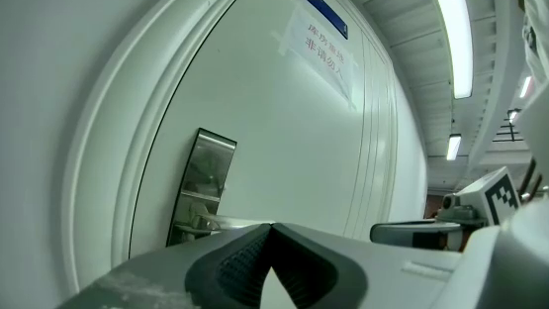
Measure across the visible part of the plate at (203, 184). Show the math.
Physical span ≈ 6.6 cm
Opposite edges: (180, 186), (221, 196)
Span in the image = √((221 − 180)² + (196 − 186)²) = 42 px
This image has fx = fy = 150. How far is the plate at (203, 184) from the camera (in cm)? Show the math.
Depth = focal length × physical span ÷ span in the image = 150 × 6.6 ÷ 42 = 23.6 cm
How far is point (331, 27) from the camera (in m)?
0.444
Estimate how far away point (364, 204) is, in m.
0.486
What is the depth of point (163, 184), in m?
0.195
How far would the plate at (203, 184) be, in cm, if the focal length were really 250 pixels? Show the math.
Depth = focal length × physical span ÷ span in the image = 250 × 6.6 ÷ 42 = 39.3 cm
